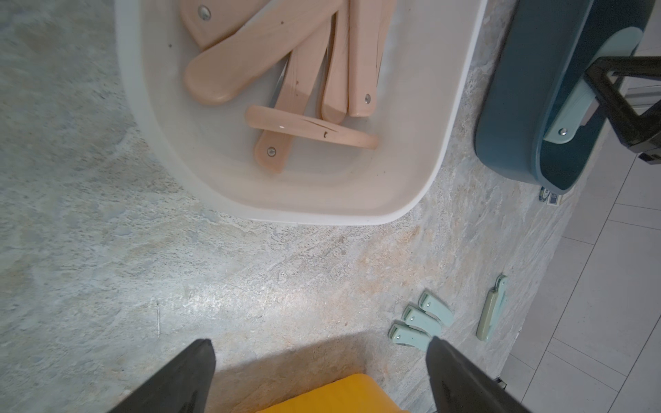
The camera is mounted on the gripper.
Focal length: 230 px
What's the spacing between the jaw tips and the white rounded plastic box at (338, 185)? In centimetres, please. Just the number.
11.8
